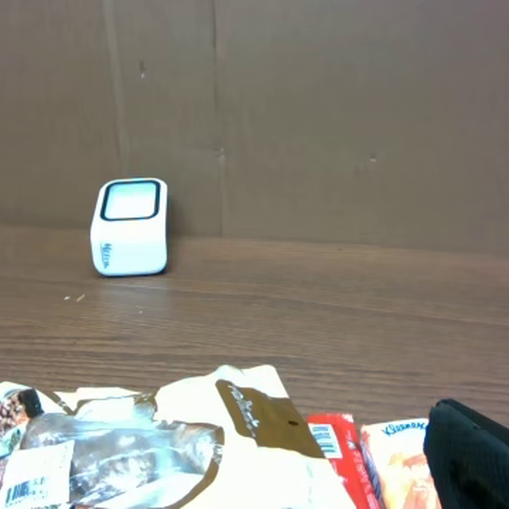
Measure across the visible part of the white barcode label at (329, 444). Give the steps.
Physical size ~ 2.7 cm
Opposite edges: (319, 424), (336, 459)
Size in pixels = sqrt((336 - 319)**2 + (459 - 424)**2) = 39 px
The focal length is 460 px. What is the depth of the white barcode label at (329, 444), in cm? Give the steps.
Depth = focal length * physical size / size in pixels = 460 * 2.7 / 39 = 31.8 cm
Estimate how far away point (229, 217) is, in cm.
64.7
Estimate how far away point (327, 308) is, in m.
0.47
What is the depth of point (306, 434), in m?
0.31
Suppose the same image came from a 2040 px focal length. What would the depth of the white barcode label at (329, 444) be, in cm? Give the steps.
Depth = focal length * physical size / size in pixels = 2040 * 2.7 / 39 = 141.2 cm
